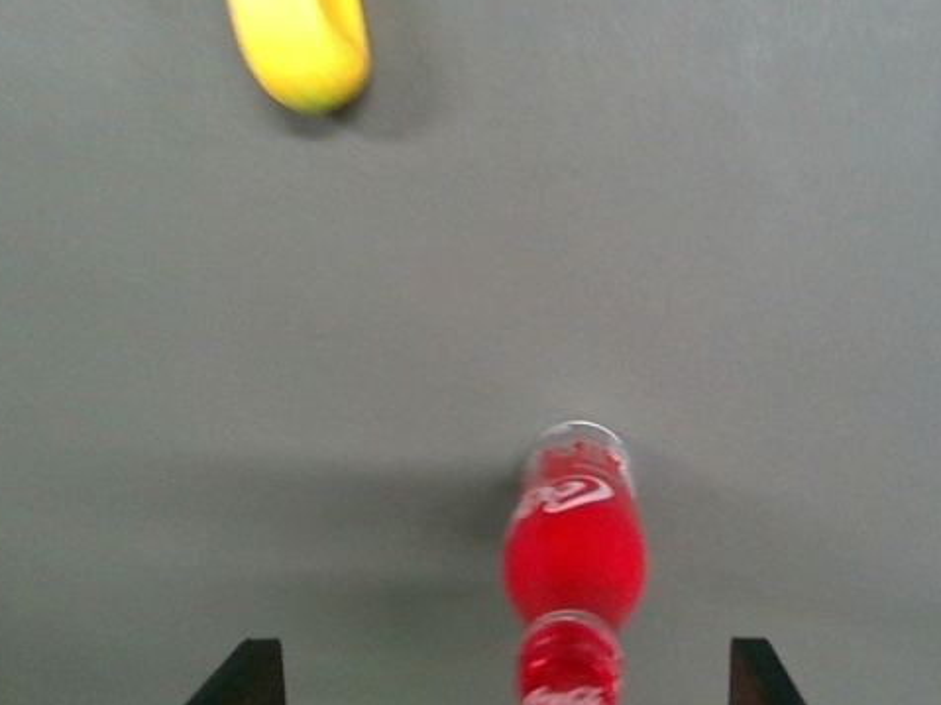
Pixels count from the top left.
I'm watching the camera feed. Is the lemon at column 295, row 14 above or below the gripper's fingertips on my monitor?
Above
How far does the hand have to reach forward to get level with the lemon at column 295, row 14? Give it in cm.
15.1 cm
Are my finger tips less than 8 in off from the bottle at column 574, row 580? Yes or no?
Yes
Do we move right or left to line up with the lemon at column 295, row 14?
Left
